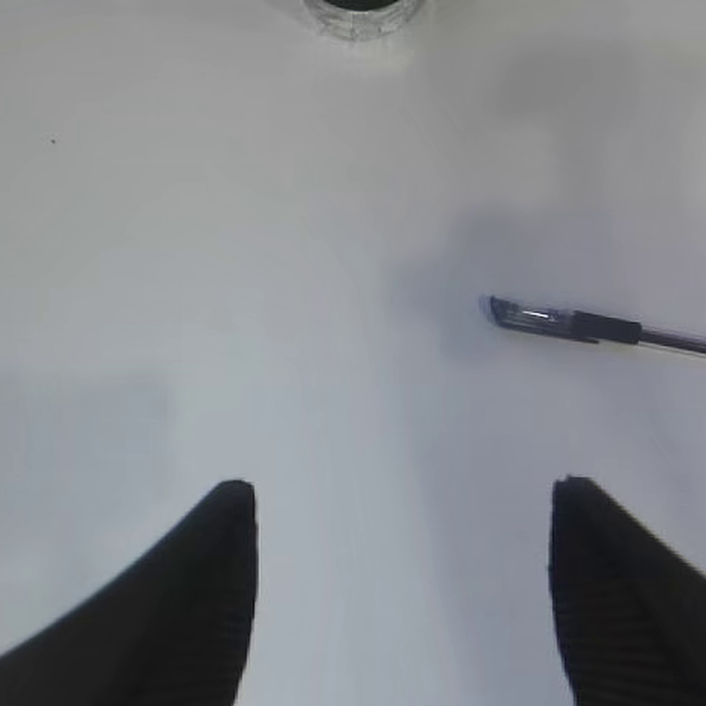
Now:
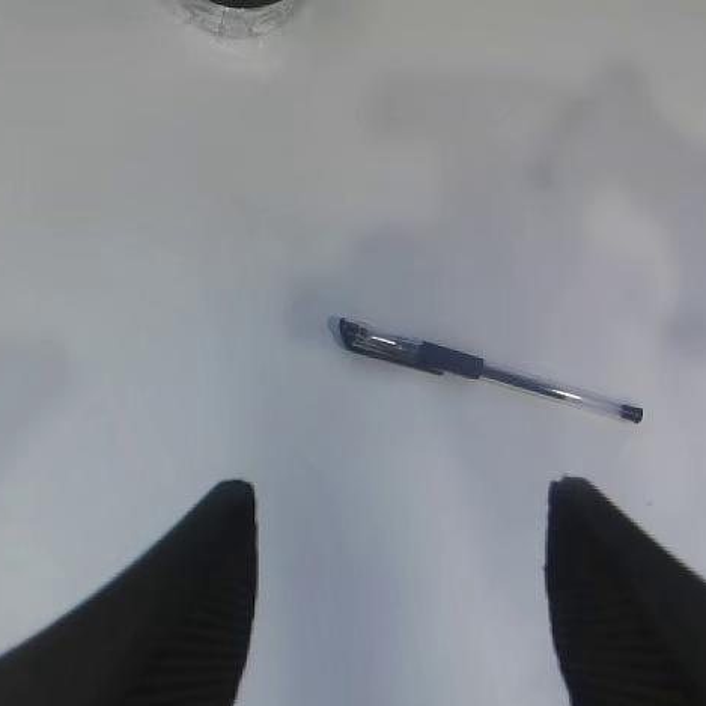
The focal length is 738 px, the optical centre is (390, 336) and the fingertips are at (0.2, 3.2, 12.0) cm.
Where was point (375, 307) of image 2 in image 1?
[515, 282]
